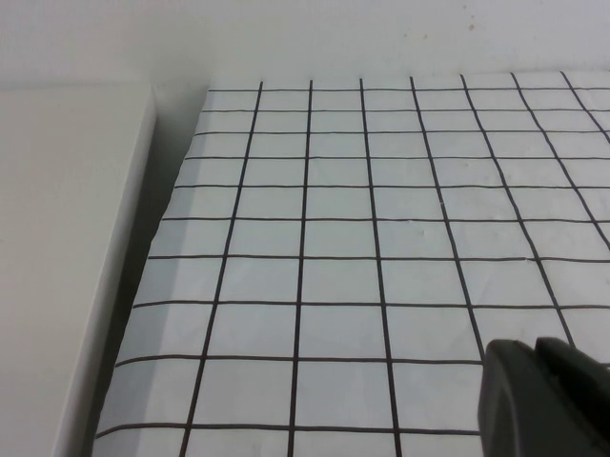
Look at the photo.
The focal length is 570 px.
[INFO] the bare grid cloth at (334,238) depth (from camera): 15.5 in
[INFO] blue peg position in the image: Not in view
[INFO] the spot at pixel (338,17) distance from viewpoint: 21.8 in
